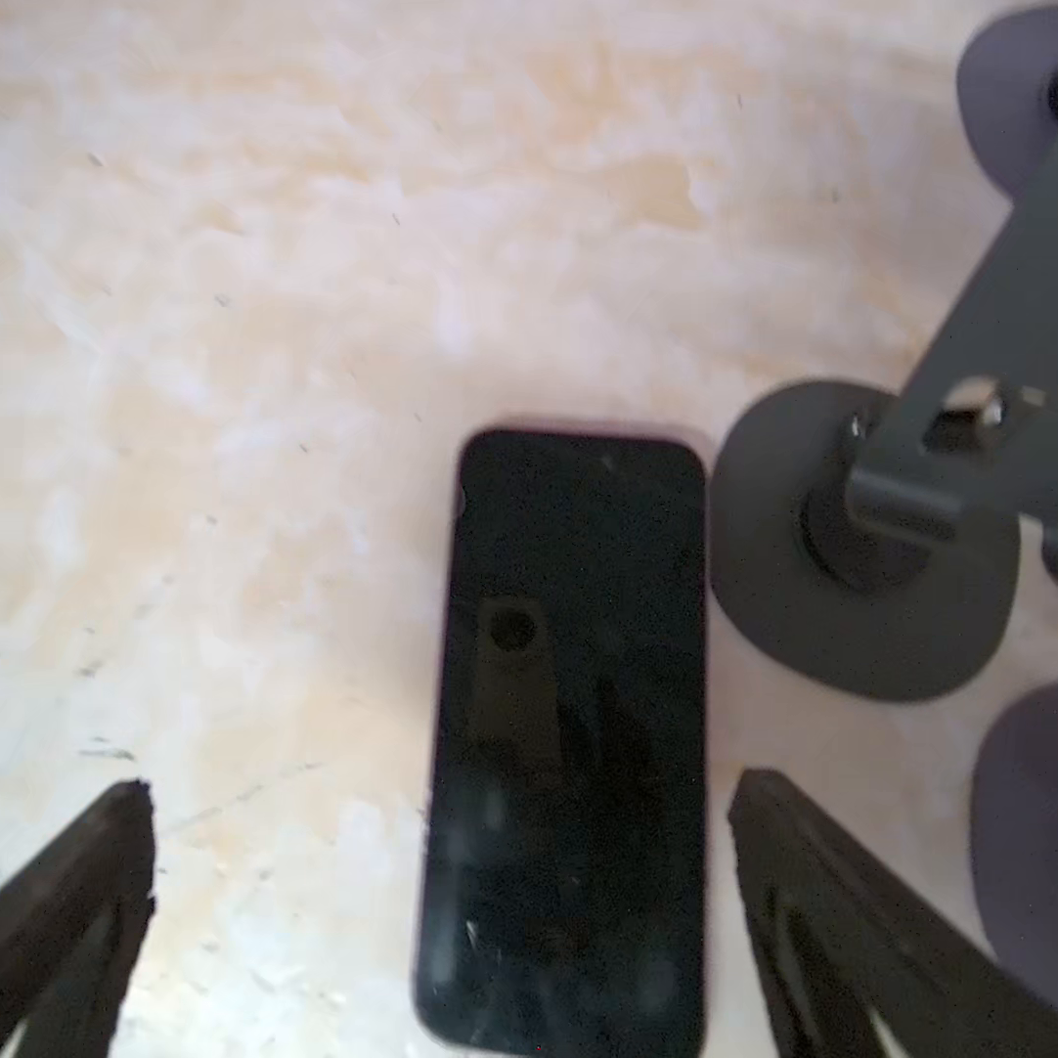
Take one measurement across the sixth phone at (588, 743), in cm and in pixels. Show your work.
Actual span ≈ 7.1 cm
Edges: (434, 739), (704, 747)
Apparent span = √((704 − 434)² + (747 − 739)²) = 270 px
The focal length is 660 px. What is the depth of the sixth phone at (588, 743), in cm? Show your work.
Distance = focal length × actual span ÷ apparent span = 660 × 7.1 ÷ 270 = 17.4 cm
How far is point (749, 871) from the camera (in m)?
0.086
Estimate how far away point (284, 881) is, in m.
0.176
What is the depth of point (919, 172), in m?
0.211
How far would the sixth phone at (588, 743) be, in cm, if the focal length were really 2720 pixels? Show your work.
Distance = focal length × actual span ÷ apparent span = 2720 × 7.1 ÷ 270 = 71.5 cm
